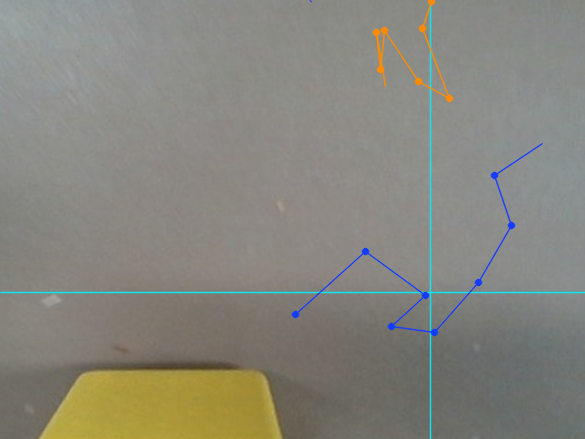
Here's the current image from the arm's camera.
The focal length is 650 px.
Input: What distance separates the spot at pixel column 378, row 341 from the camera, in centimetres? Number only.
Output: 17.8
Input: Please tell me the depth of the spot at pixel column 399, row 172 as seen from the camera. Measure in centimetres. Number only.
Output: 17.5
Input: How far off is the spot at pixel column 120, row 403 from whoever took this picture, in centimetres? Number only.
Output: 14.3
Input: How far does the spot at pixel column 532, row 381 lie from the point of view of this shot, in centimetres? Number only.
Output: 18.4
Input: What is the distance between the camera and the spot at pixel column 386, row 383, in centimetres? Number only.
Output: 17.9
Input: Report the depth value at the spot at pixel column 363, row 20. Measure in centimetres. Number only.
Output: 17.1
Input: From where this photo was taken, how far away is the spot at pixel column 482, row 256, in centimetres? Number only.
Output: 17.9
